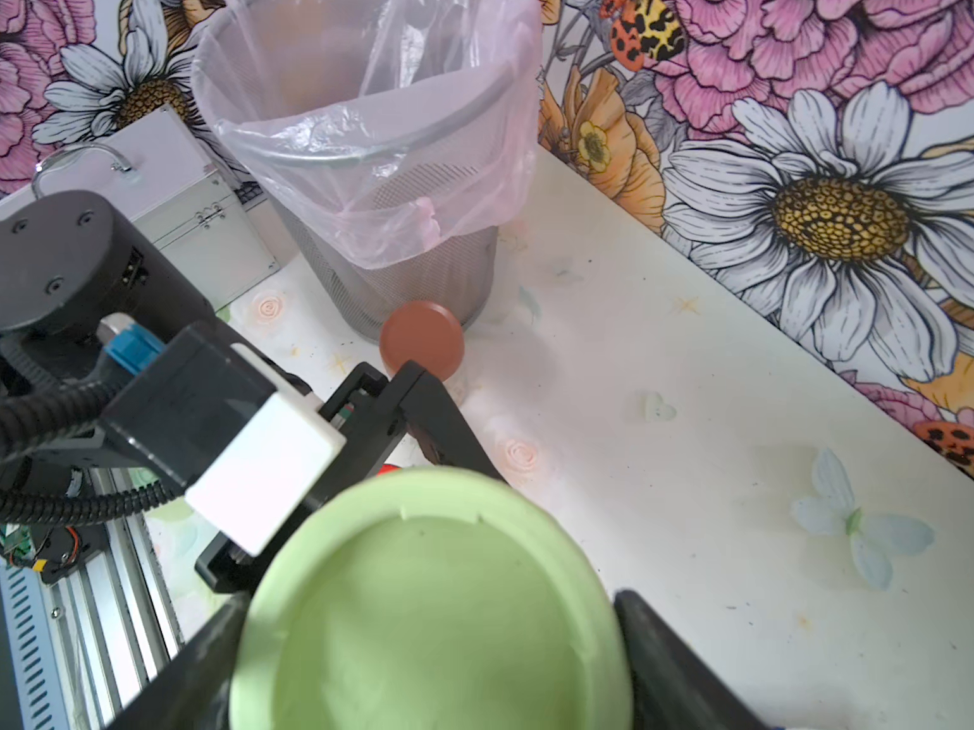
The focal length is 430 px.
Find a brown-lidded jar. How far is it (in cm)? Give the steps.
Location: (420, 339)
Edge pixels: (382, 328), (462, 359)
Span in the image = sqrt((462 - 382)^2 + (359 - 328)^2) = 86 px
Real span ≈ 8.3 cm
Depth = focal length * real span / span in the image = 430 * 8.3 / 86 = 41.5 cm
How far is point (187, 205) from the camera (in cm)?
46.9
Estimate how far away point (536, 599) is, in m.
0.088
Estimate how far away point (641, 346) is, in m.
0.498
